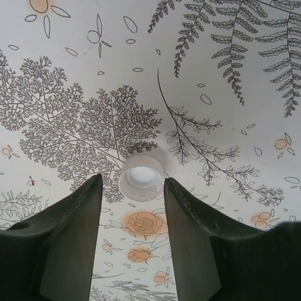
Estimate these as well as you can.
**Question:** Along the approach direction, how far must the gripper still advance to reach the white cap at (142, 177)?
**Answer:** 15 millimetres

